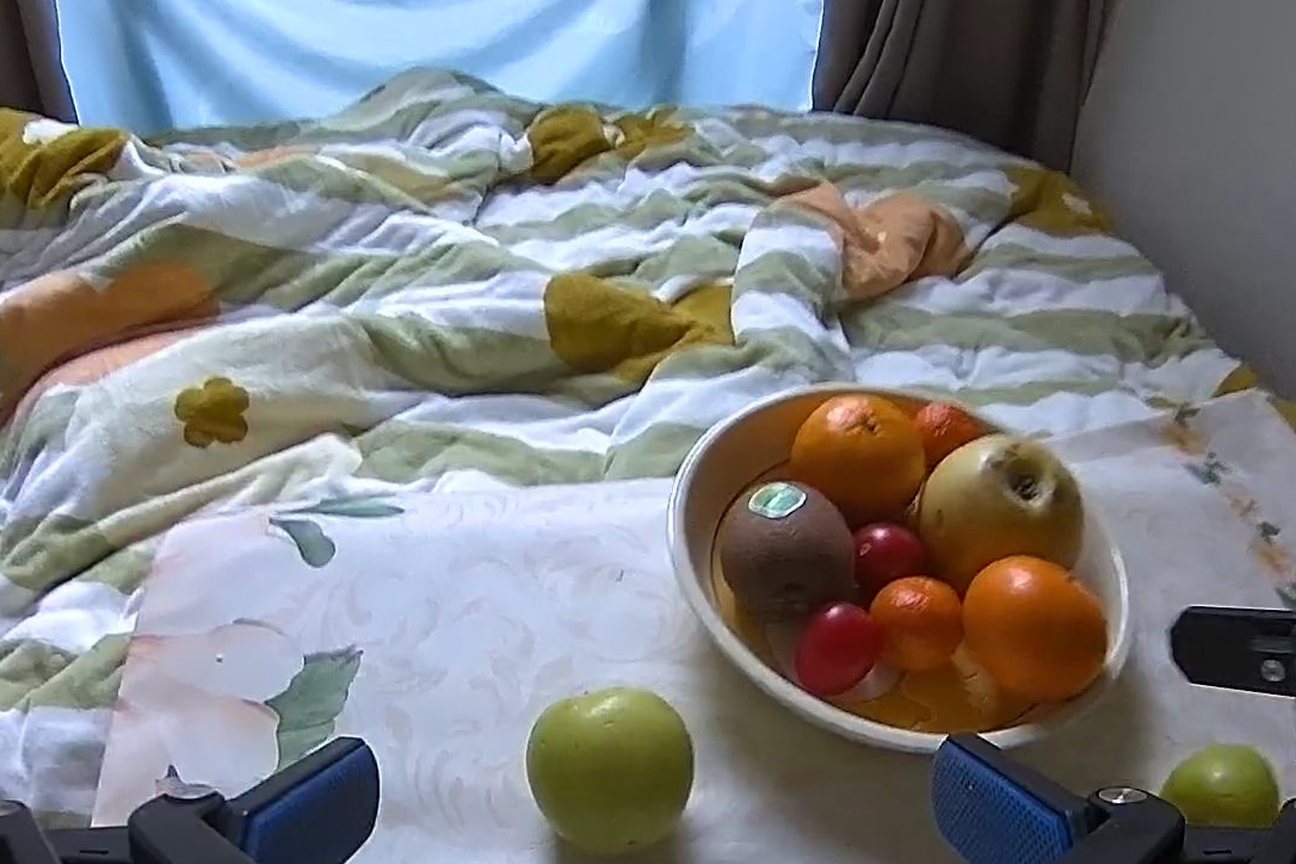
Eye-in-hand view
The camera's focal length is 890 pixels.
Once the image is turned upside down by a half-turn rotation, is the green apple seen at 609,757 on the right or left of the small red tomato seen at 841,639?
right

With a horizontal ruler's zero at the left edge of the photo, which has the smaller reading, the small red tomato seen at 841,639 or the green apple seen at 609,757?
the green apple

